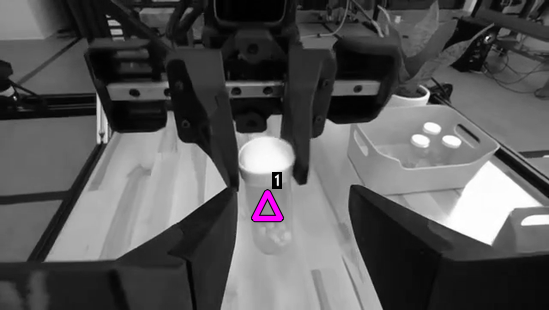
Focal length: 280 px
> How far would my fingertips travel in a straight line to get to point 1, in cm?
From the end effector fingertips to point 1 it is 1.6 cm.
